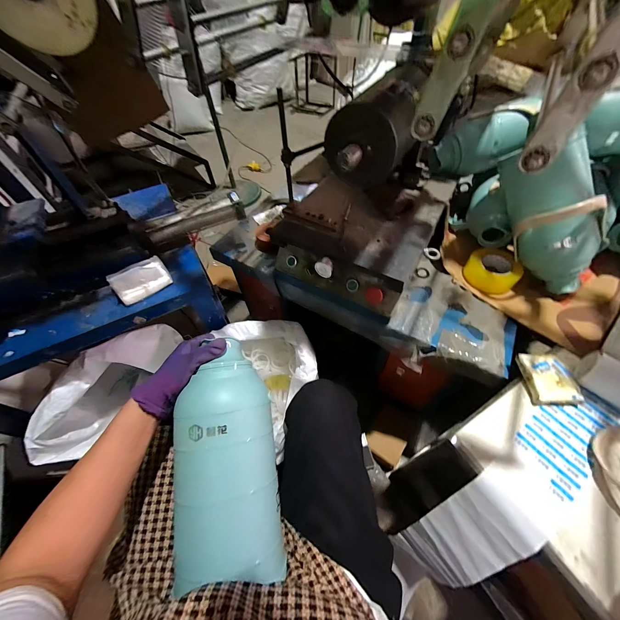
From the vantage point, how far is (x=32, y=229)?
0.596 metres

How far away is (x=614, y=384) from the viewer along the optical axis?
494 millimetres

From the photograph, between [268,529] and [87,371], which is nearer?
[268,529]

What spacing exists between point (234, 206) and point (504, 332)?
0.768m

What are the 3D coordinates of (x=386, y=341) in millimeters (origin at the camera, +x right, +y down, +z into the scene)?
(200, 81, 689)

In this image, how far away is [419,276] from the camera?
2.502 feet

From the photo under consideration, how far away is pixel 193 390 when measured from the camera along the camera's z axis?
15.60 inches

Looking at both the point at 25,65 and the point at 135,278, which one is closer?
the point at 25,65

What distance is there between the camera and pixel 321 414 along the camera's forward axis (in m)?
0.508

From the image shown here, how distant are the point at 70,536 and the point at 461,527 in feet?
1.937

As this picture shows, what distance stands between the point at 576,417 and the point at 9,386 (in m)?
1.602

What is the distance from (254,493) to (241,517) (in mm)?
31

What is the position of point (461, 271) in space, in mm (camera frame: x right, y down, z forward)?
(427, -108, 747)

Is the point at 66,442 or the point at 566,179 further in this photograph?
the point at 66,442

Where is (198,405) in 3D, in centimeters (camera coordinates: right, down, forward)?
(-16.0, 13.7, 37.9)

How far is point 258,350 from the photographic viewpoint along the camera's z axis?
845mm

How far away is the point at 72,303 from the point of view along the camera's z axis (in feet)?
2.074

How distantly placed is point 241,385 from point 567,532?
55.3 centimetres

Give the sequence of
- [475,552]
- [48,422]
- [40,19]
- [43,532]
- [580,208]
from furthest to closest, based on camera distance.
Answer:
[48,422] → [580,208] → [475,552] → [40,19] → [43,532]

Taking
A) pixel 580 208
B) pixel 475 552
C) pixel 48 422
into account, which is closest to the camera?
pixel 475 552

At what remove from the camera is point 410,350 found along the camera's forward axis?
0.660m

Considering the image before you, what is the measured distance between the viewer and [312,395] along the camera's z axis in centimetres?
54.1

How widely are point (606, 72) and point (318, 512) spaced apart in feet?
1.940
